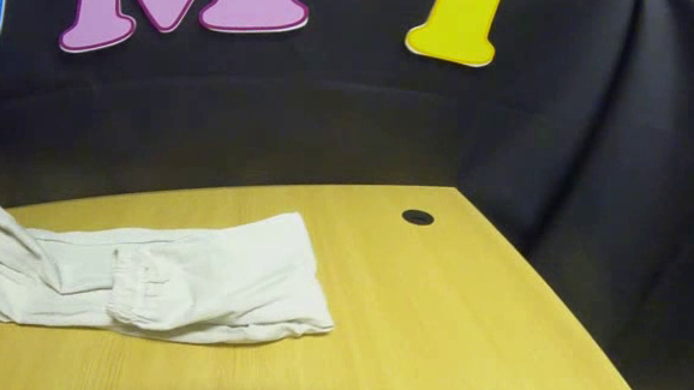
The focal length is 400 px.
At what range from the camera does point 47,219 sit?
0.547 m

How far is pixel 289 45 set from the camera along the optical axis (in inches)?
21.27

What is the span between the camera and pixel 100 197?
0.620 meters

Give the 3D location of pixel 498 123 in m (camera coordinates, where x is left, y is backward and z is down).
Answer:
(-0.288, -0.695, -0.171)

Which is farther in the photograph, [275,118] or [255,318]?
[275,118]

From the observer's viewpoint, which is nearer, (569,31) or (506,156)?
(569,31)

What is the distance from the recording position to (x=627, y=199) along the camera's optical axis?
2.023ft

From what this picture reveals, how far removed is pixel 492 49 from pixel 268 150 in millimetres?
436

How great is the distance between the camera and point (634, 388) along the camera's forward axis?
561 mm

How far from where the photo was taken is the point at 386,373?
337mm

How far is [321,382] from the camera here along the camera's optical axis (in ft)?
1.053

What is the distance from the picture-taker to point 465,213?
0.694 m

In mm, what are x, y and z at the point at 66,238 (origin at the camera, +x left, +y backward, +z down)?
(408, -450, 44)

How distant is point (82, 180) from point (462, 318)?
68.1 cm

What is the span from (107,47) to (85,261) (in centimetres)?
35.9

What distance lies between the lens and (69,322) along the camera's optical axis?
0.337m

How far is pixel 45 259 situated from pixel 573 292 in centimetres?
96.9

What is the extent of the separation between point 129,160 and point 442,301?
56.8cm

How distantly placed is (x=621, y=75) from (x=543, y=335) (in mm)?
616

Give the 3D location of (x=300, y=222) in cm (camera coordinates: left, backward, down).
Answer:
(6.5, -54.2, 4.4)

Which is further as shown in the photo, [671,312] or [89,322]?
[671,312]
